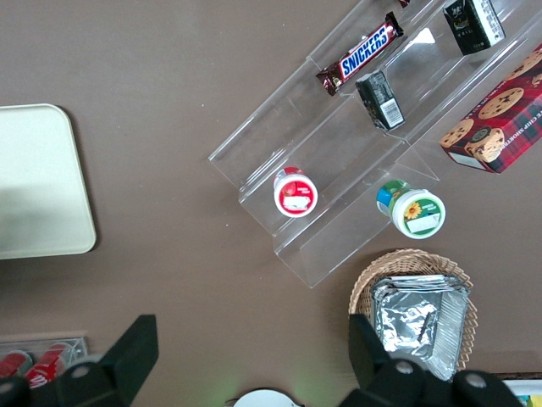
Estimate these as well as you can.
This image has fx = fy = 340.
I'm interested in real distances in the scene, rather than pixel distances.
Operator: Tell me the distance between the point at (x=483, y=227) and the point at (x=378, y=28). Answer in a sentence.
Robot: A string stretched from the point at (x=483, y=227) to the point at (x=378, y=28) would measure 41.4 centimetres.
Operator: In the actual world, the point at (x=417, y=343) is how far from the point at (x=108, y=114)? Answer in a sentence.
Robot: The Euclidean distance from the point at (x=417, y=343) to the point at (x=108, y=114) measures 66.4 centimetres.
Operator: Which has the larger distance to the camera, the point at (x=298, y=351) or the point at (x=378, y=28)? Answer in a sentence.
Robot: Of the point at (x=298, y=351) and the point at (x=378, y=28), the camera is farther from the point at (x=298, y=351).
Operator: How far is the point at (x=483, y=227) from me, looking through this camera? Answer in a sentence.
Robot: The depth at the point at (x=483, y=227) is 62.7 centimetres.
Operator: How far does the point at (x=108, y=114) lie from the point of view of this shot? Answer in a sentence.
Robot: From where the picture was taken, the point at (x=108, y=114) is about 54.4 centimetres away.
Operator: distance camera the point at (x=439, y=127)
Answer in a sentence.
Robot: The point at (x=439, y=127) lies at roughly 57.7 centimetres from the camera.
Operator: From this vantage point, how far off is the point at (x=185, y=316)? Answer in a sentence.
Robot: The point at (x=185, y=316) has a depth from the camera of 65.2 centimetres.
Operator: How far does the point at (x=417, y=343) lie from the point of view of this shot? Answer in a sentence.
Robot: The camera is separated from the point at (x=417, y=343) by 61.5 centimetres.
